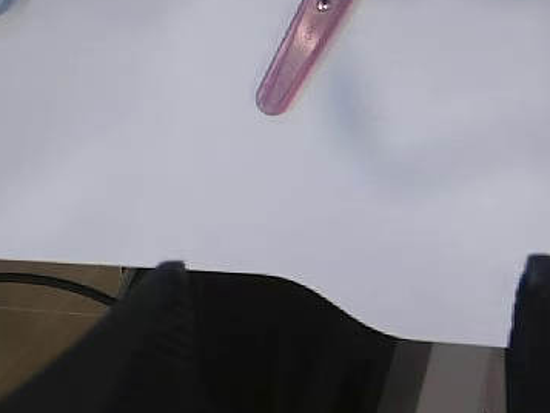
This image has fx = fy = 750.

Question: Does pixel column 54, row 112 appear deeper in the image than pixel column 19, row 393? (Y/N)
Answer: Y.

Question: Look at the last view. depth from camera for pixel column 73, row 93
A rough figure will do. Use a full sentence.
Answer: Pixel column 73, row 93 has a depth from the camera of 334 mm.

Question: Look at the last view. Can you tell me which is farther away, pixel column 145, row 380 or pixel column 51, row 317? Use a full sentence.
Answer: Of pixel column 145, row 380 and pixel column 51, row 317, the one farther from the camera is pixel column 51, row 317.

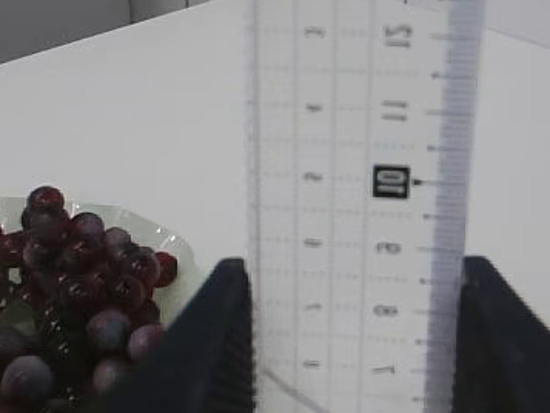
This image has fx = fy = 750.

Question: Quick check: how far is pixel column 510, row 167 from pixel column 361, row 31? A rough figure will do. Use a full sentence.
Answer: Between pixel column 510, row 167 and pixel column 361, row 31, the distance is 565 mm.

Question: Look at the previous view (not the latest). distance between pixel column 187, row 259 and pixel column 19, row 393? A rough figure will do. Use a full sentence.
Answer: The actual distance between pixel column 187, row 259 and pixel column 19, row 393 is close to 254 mm.

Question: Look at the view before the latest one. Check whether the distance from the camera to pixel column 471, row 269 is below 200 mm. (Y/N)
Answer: N.

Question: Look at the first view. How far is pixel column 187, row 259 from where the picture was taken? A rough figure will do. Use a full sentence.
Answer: Along the camera's viewing axis, pixel column 187, row 259 is 340 mm out.

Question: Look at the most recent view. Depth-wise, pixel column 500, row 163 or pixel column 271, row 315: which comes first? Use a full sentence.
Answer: Of pixel column 500, row 163 and pixel column 271, row 315, the lower depth value goes to pixel column 271, row 315.

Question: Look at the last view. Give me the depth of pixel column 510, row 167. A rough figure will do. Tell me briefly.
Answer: Pixel column 510, row 167 is at a depth of 627 mm.

